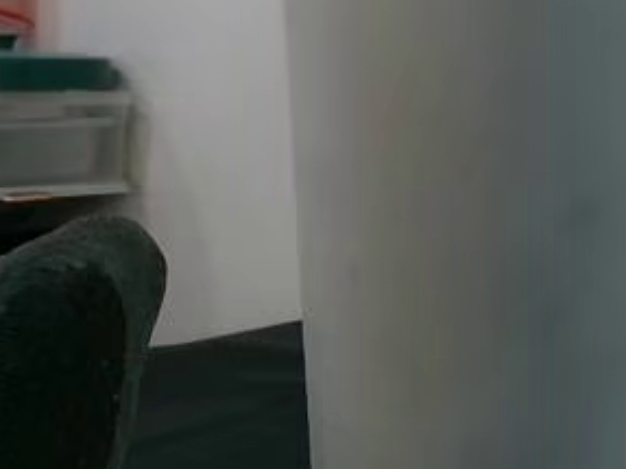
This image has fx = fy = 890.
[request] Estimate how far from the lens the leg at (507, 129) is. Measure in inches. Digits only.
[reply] 2.7
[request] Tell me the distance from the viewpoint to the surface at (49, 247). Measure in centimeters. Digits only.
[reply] 8.8
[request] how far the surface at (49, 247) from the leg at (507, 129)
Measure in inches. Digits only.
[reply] 1.8
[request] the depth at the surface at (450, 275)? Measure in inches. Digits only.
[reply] 3.0
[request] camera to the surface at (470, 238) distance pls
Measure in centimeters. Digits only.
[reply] 7.4
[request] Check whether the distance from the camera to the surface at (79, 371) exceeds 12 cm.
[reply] no
